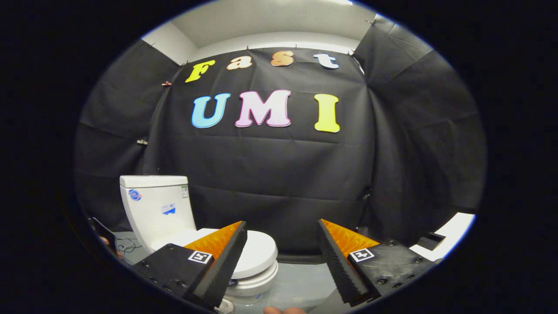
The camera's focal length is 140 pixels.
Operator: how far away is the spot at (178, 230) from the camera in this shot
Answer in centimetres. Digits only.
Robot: 44.8
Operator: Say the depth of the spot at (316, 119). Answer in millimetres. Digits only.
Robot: 872
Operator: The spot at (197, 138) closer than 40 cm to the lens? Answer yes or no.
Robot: no
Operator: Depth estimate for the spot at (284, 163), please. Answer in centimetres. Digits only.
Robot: 84.8
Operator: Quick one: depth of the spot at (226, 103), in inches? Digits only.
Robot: 36.2
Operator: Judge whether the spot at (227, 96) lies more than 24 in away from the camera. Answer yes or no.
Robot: yes
